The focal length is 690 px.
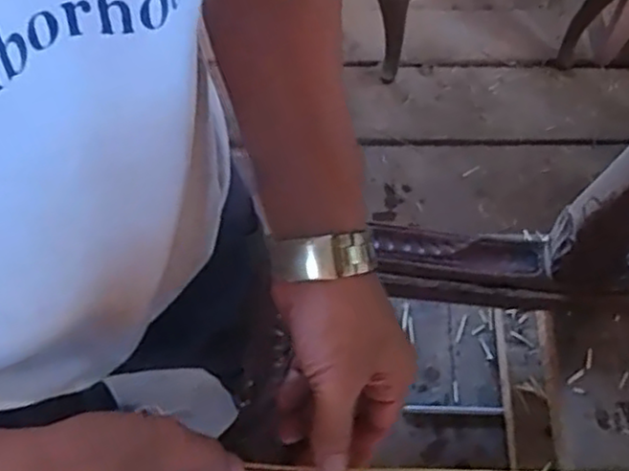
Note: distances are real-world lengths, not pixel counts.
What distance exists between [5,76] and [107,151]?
6.3 centimetres

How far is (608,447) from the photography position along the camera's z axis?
479 mm

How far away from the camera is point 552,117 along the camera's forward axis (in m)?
1.548

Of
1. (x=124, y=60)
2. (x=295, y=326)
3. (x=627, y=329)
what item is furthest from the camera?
(x=627, y=329)

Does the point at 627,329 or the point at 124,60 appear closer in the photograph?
the point at 124,60

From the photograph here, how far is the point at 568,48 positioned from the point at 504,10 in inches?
10.25

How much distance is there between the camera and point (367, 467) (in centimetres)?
42.1

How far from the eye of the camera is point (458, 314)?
61.1cm

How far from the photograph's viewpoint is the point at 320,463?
0.410 meters

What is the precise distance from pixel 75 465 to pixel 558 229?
338mm

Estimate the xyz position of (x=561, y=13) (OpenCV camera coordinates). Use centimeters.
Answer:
(63.5, -56.5, 169.7)

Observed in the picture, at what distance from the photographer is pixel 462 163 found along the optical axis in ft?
5.000

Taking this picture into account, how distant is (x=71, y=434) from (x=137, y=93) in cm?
16.9

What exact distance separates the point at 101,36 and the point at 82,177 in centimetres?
6.7

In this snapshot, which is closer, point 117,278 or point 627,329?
point 117,278

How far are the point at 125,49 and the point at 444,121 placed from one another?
1.398 m

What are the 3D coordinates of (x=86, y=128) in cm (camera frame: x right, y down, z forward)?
(-7.9, -3.8, 25.8)

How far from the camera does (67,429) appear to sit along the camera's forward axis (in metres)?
0.333

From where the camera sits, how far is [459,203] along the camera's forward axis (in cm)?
147.2

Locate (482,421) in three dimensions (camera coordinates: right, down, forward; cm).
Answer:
(14.4, 15.9, 56.8)

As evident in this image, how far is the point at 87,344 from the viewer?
0.396m

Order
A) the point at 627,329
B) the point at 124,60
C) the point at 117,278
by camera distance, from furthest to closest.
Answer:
the point at 627,329 → the point at 117,278 → the point at 124,60
